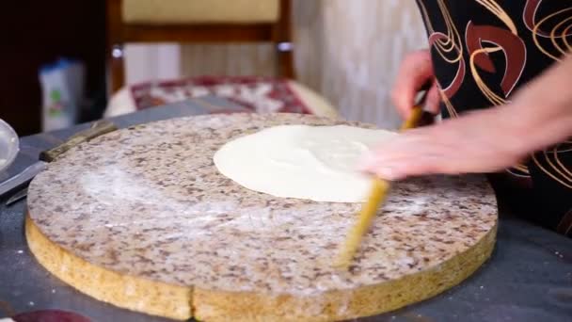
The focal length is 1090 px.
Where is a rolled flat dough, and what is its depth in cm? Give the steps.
Pixel: (302, 161)
Edges: (215, 163), (394, 135)
Size in pixels = √((394 − 215)² + (163 − 135)²) = 181 px
True size ≈ 24.1 cm
Distance from the camera = focal length × true size ÷ size in pixels = 1090 × 24.1 ÷ 181 = 145.1 cm
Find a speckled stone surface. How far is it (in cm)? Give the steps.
Pixel: (235, 223)
Edges: (28, 193), (480, 238)
Size in pixels = √((480 − 28)² + (238 − 193)²) = 454 px
True size ≈ 54.0 cm
Distance from the camera = focal length × true size ÷ size in pixels = 1090 × 54.0 ÷ 454 = 129.6 cm
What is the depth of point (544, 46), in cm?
132.7
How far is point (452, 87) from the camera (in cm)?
143.5
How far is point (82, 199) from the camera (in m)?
1.337
